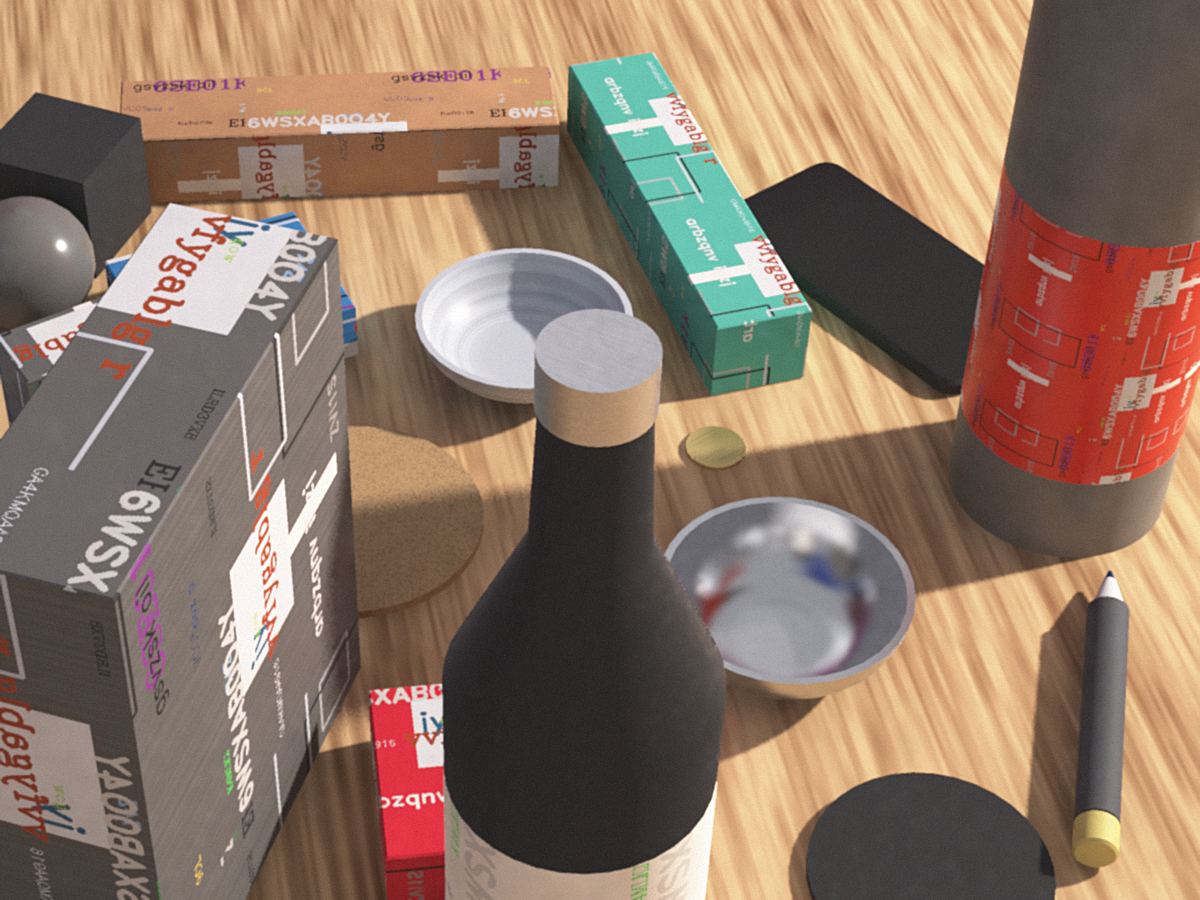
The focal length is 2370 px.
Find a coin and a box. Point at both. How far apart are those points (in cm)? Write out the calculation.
Coin: pixel (715, 448), depth ~ 97.0 cm
Box: pixel (687, 225), depth ~ 102.0 cm
Offset across the image ~ 9.6 cm
Depth offset = 102.0 - 97.0 = 5.0 cm
Straight-line distance = sqrt(offset across the image**2 + depth offset**2) = sqrt(9.6**2 + 5.0**2) = 10.8 cm
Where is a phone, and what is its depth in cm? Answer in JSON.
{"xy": [875, 269], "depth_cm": 104.9}
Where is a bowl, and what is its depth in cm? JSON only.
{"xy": [794, 594], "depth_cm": 90.9}
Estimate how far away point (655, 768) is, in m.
0.609
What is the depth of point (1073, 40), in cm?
79.1
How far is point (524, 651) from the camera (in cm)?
59.8
